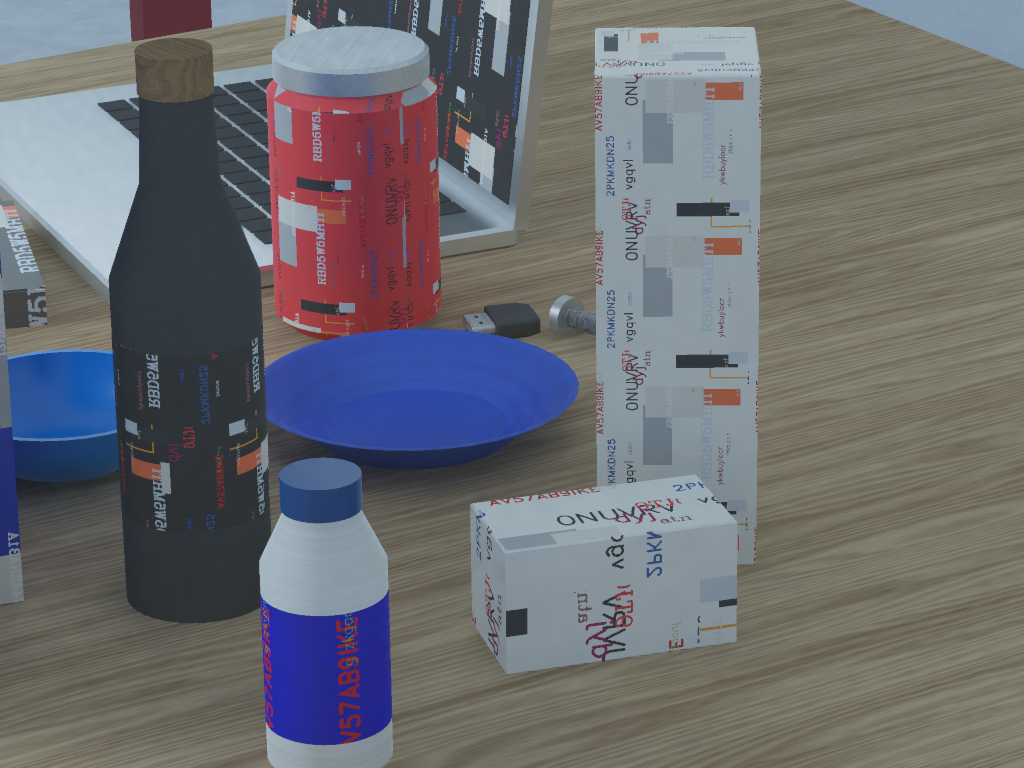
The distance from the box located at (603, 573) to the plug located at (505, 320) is 1 foot.
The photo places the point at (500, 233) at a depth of 6 feet.
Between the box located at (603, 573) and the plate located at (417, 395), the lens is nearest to the box.
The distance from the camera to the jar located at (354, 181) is 6 feet.
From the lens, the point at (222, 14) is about 18 feet away.
